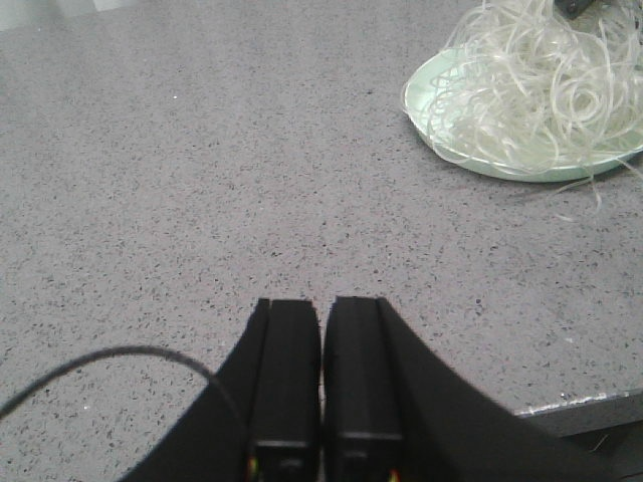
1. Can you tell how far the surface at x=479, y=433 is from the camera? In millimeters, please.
Roughly 65 millimeters from the viewpoint.
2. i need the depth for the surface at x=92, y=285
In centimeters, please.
It's roughly 33.4 centimeters from the lens.
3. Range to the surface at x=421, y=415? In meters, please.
Depth: 0.069 meters.
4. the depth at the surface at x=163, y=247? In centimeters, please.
35.1 centimeters, roughly.
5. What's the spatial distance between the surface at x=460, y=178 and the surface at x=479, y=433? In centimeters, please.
Roughly 31.2 centimeters.
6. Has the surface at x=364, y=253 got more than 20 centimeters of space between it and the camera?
yes
